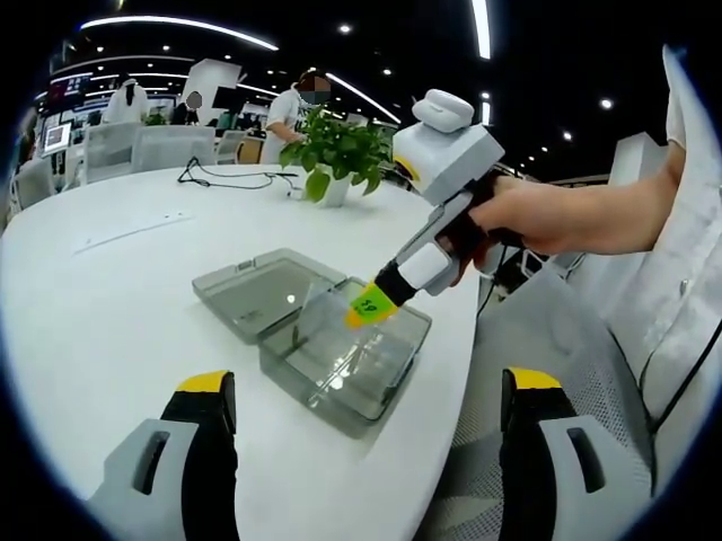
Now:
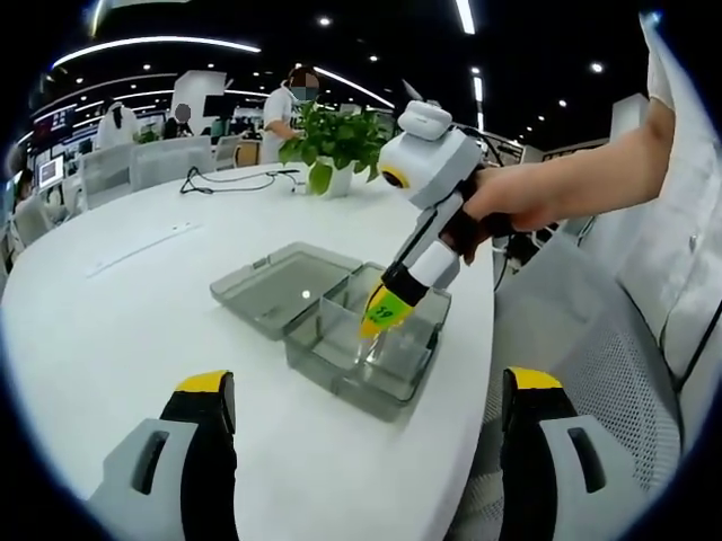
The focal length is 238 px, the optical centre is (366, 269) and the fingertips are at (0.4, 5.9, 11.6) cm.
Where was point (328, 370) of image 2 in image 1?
[300, 381]
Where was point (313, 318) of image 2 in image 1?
[290, 327]
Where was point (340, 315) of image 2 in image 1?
[318, 326]
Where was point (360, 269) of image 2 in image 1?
[343, 283]
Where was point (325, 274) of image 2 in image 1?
[308, 284]
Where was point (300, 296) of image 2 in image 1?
[285, 300]
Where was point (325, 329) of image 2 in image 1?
[301, 339]
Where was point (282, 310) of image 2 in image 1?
[261, 315]
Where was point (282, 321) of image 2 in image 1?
[259, 327]
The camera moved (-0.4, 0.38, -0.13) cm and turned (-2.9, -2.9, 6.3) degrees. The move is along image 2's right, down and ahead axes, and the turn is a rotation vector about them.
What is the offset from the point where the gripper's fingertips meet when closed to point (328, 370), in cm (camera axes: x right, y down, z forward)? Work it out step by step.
In image 1: (300, 381)
Lens distortion: too large to triangulate
Depth by eye: about 16.6 cm
Right of the camera: about -2.8 cm
Down from the camera: about 7.6 cm
From the fingertips = (right, down, depth) - fingertips = (-2.8, 7.6, 16.6) - (0.4, 5.9, 11.6) = (-3.2, 1.7, 5.0) cm
Between the fingers? no
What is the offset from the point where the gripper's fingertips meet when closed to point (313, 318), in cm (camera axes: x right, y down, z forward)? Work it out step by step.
In image 1: (290, 327)
Lens distortion: small
Corrected for the turn = (290, 327) rotated by (2.9, 2.9, -6.3) degrees = (310, 321)
Disparity in x = 310 - 313 = -3 px, too small to triangulate
Depth by eye: about 22.1 cm
Right of the camera: about -5.1 cm
Down from the camera: about 4.7 cm
From the fingertips = (right, down, depth) - fingertips = (-5.1, 4.7, 22.1) - (0.4, 5.9, 11.6) = (-5.5, -1.2, 10.5) cm
Between the fingers? no
